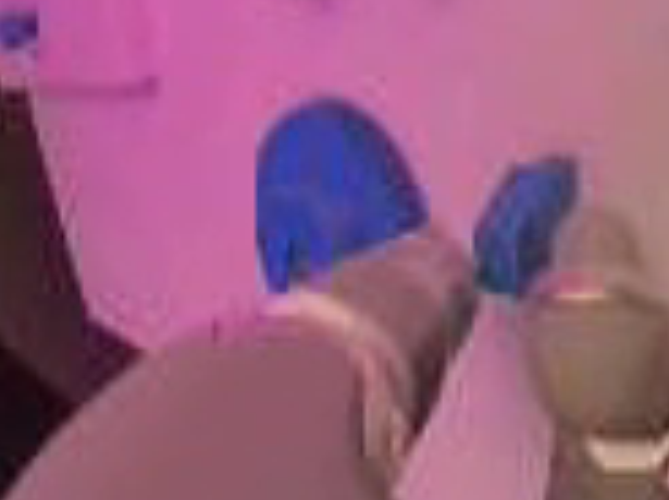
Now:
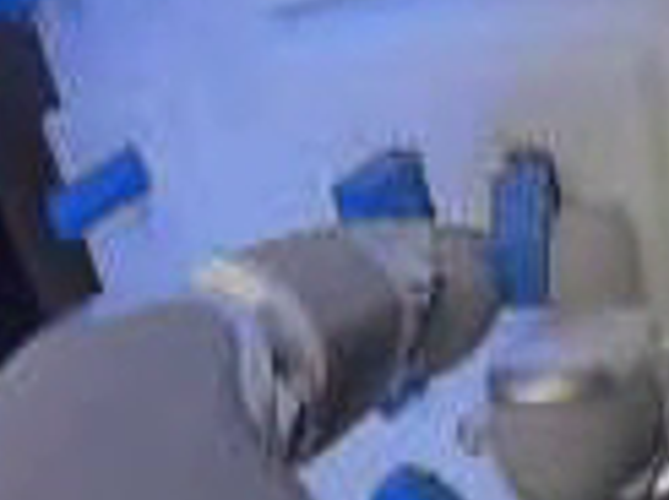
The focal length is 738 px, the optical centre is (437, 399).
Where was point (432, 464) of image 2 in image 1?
[336, 98]
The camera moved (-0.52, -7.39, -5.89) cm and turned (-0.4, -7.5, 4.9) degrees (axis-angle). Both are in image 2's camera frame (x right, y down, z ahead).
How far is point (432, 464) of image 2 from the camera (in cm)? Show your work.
Match in image 1: (336, 98)
Lens distortion: too large to triangulate
Depth by eye ~ 23.1 cm
